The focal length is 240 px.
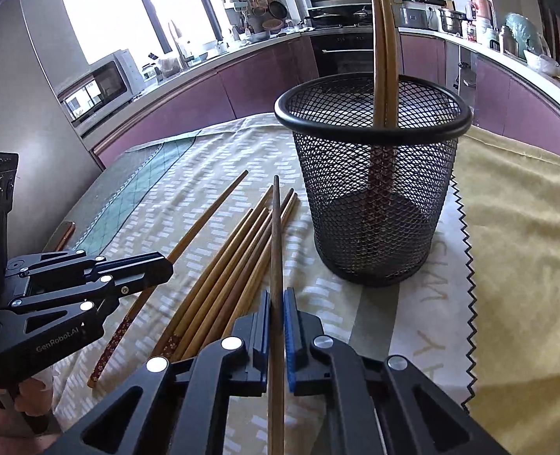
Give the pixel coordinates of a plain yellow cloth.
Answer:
(527,241)

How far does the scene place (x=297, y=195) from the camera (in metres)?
0.202

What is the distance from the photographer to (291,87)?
178.3 centimetres

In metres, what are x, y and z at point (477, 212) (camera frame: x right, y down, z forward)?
(0.156, -0.014, 0.141)

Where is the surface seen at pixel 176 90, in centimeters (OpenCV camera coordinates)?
(-41.0, -55.8, 79.1)

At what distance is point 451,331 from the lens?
9.8cm

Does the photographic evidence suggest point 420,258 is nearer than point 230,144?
Yes

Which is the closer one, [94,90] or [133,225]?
[133,225]

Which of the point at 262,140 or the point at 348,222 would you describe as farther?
the point at 262,140

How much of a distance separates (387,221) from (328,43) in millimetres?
2399

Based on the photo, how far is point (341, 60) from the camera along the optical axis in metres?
1.818

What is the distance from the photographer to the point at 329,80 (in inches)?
4.72

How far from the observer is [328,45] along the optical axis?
173.5 centimetres

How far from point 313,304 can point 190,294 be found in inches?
3.35

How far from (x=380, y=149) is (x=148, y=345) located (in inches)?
7.10

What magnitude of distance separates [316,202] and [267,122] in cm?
23.5

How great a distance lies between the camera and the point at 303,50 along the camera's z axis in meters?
1.828

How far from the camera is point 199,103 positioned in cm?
92.1
